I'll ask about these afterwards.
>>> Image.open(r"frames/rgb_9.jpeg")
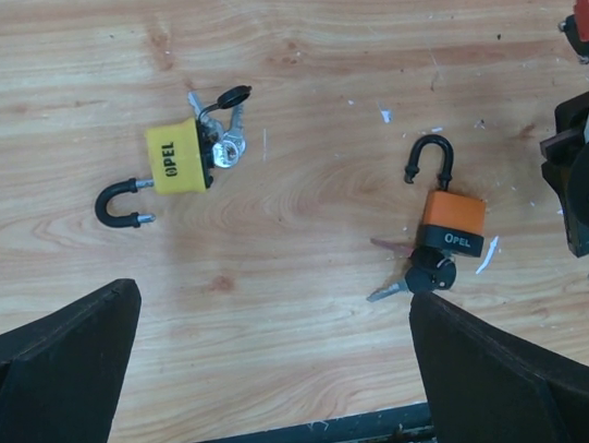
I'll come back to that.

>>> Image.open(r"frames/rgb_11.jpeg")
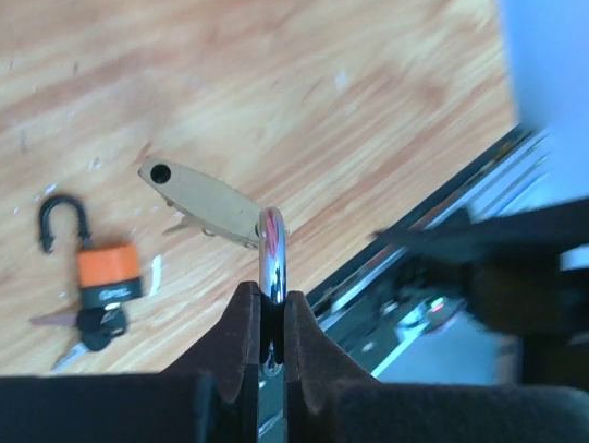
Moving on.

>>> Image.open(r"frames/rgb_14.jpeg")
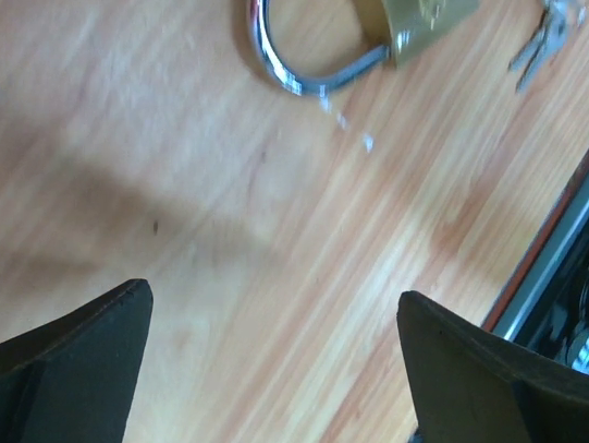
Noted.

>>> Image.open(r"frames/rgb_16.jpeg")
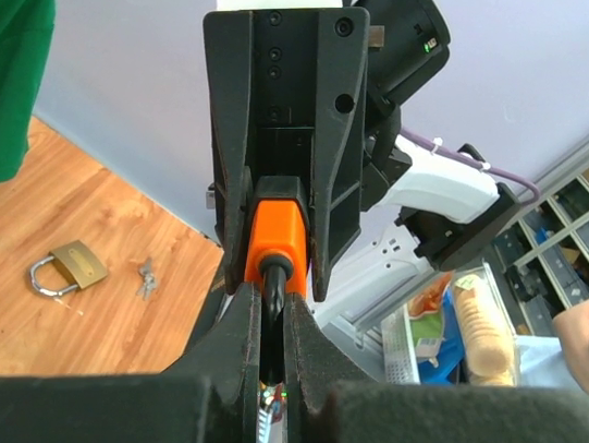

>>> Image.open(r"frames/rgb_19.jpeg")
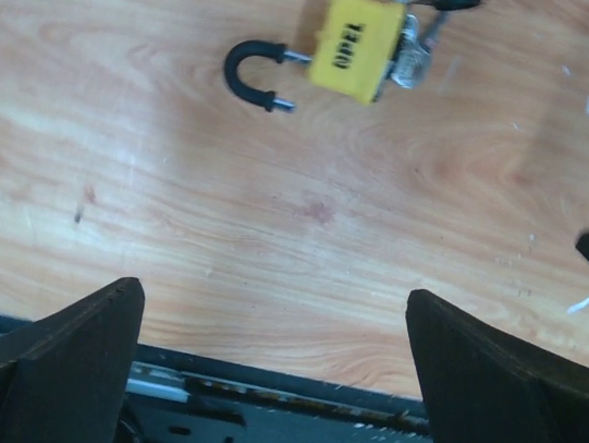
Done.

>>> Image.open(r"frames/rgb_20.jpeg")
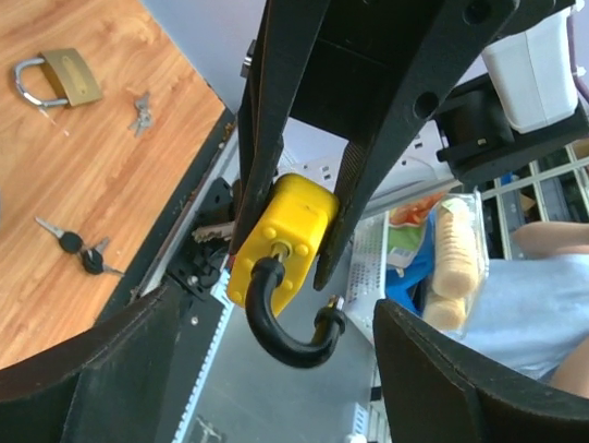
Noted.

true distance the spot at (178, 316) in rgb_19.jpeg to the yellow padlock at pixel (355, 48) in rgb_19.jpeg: 18.5 centimetres
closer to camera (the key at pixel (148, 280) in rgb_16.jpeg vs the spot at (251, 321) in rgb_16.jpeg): The spot at (251, 321) in rgb_16.jpeg
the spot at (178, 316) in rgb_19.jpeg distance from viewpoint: 29.1 centimetres
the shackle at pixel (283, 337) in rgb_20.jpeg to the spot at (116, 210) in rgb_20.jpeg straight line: 47.1 centimetres
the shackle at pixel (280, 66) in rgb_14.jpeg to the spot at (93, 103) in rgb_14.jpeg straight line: 6.5 centimetres
